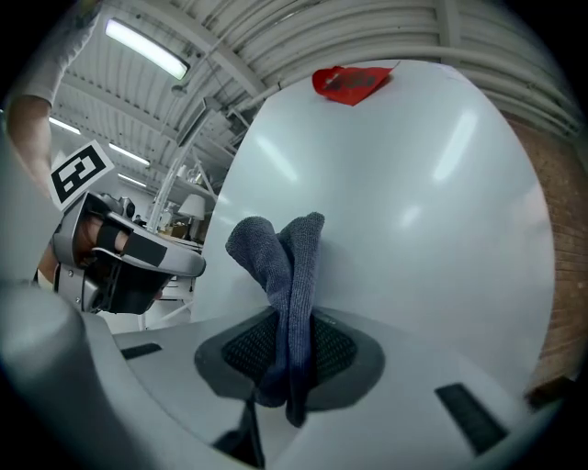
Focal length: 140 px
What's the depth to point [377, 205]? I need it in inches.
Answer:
~4.4 in
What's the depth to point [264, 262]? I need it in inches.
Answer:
~4.0 in
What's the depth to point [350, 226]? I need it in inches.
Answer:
~4.7 in
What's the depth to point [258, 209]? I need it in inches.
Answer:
~7.4 in
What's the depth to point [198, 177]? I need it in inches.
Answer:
~38.2 in
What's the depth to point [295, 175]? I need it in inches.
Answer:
~6.6 in
